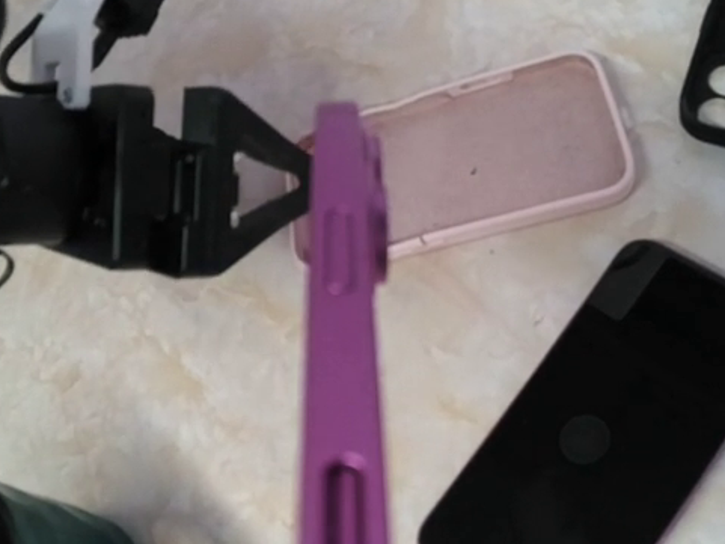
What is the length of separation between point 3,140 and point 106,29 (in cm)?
7.3

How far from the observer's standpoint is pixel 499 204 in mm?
323

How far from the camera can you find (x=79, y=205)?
10.39 inches

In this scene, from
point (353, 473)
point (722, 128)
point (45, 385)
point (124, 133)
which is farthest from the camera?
point (45, 385)

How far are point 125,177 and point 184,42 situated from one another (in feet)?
0.731

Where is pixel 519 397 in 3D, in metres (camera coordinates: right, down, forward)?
(0.057, 0.046, 0.279)

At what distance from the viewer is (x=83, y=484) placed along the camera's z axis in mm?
341

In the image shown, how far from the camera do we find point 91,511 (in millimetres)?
333

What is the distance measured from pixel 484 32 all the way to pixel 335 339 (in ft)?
1.040

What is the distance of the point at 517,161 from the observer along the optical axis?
1.076 ft

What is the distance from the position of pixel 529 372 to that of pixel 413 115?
0.138m

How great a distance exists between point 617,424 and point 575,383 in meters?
0.021

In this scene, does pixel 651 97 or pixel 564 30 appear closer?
pixel 651 97

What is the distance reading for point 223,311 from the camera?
0.352 meters

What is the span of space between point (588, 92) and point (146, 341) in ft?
0.772

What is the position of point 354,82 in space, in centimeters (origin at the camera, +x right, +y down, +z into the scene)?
(-0.4, -9.6, 38.0)

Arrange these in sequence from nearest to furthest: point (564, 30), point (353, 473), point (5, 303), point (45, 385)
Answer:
point (353, 473) < point (564, 30) < point (45, 385) < point (5, 303)

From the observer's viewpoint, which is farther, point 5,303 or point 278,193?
point 5,303

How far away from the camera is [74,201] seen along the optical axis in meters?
0.261

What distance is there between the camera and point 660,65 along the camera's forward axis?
0.321 meters

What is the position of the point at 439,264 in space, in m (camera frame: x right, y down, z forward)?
(0.032, -0.003, 0.322)

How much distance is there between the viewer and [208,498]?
1.034 feet

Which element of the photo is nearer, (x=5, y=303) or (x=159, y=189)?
(x=159, y=189)
